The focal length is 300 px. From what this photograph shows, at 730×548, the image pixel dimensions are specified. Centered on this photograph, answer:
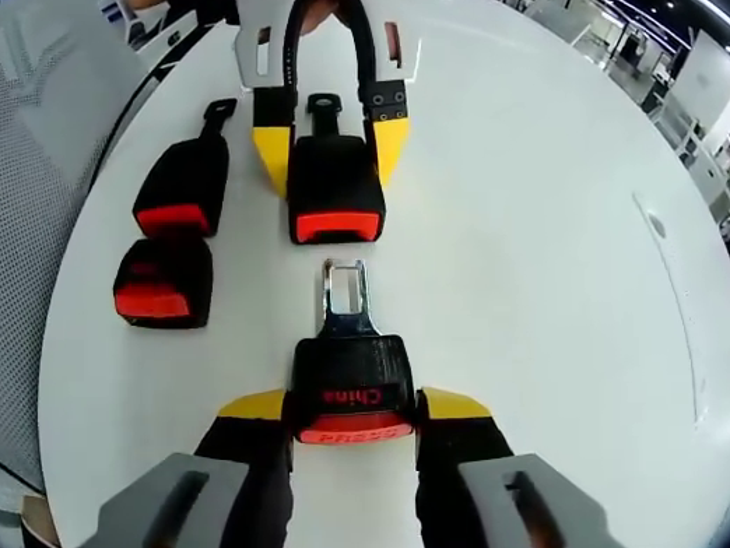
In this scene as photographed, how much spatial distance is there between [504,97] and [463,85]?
5.4 centimetres

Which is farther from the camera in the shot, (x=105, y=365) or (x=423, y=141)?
(x=423, y=141)

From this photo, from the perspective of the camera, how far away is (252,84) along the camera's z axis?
0.12 metres

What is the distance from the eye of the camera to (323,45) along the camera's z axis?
28.9 centimetres

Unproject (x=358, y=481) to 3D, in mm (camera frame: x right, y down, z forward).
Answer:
(-1, 94, 110)

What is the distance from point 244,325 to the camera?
5.32 inches

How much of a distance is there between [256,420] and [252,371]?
50mm

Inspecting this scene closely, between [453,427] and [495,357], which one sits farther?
[495,357]

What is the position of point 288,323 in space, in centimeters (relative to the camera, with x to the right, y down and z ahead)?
(-3.7, 2.4, 13.9)

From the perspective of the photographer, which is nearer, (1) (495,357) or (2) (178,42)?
(1) (495,357)

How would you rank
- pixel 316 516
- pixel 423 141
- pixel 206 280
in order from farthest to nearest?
pixel 423 141 → pixel 206 280 → pixel 316 516

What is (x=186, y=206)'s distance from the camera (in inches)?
5.18

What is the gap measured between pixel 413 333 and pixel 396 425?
5.2 cm

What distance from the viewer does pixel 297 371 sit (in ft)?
0.38

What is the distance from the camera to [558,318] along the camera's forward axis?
0.530ft

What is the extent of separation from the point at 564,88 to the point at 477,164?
374 millimetres

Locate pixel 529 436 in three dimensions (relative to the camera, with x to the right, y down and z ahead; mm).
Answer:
(91, 88, 126)

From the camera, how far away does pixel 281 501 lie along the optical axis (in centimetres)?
6.2

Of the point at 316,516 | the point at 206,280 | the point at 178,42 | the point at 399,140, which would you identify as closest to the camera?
the point at 316,516

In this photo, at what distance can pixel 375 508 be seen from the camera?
10.5 cm

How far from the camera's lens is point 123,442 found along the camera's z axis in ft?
0.31

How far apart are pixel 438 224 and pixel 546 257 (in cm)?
8.4

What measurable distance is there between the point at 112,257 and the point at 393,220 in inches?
7.16
